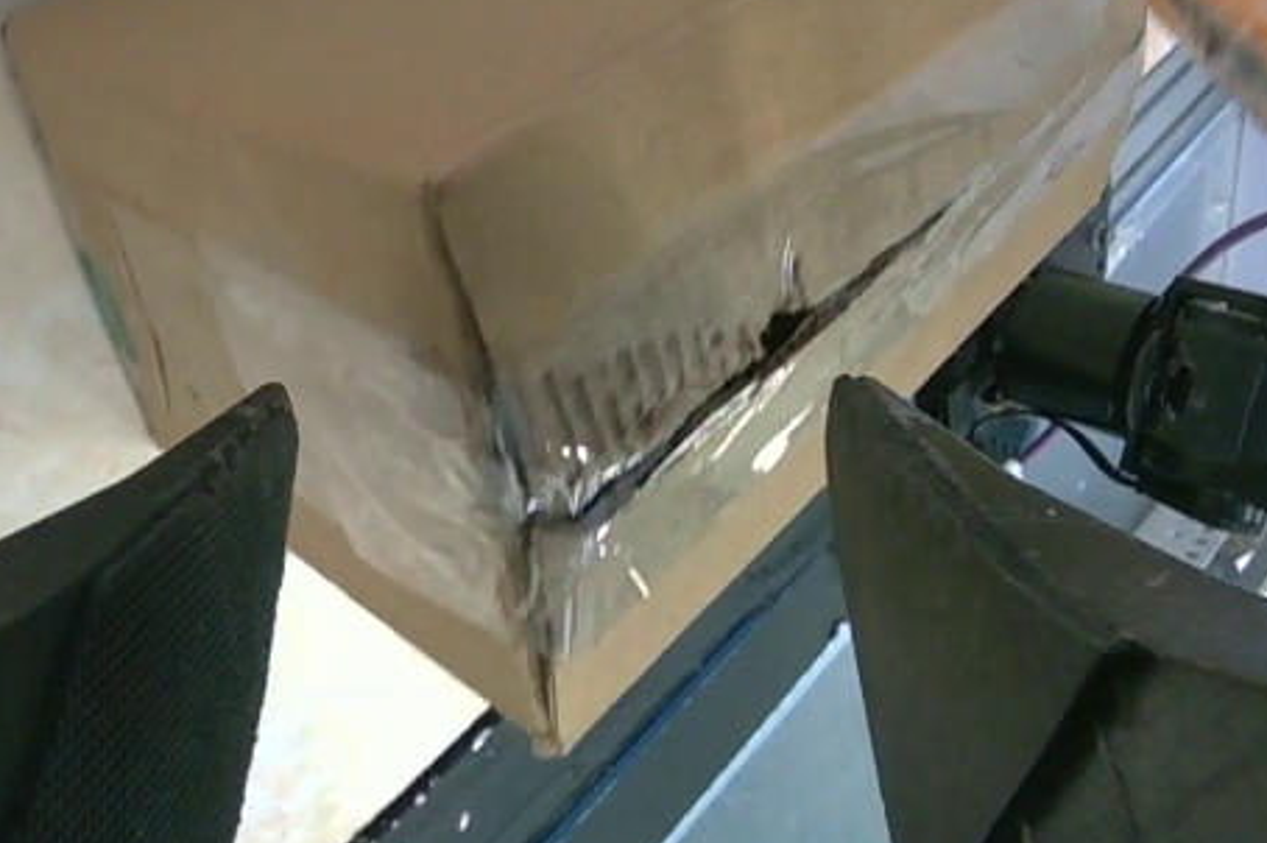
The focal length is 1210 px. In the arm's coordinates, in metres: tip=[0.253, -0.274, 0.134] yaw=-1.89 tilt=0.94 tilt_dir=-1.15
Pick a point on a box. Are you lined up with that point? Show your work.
Box: pixel (595, 132)
Where the gripper would land if lowered vertically: (569, 408)
Error right in the picture ≈ 0.006 m
Error up in the picture ≈ 0.034 m
Picture right, in the arm's axes = (cos(yaw), sin(yaw)) = (cos(-1.89), sin(-1.89)) = (-0.314, -0.949)
Picture up, in the arm's axes = (-sin(yaw), cos(yaw)) = (0.949, -0.314)
Move = error right × picture right + error up × picture up = 0.006 × (-0.314, -0.949) + 0.034 × (0.949, -0.314) = (0.030, -0.016) m
Target = tip + move = (0.253, -0.274) + (0.030, -0.016) = (0.283, -0.290) m
Distance to move = √(0.030² + (-0.016)²) = 0.034 m
Lined up (within 0.02 m)? 0.034 ≥ 0.02, so no
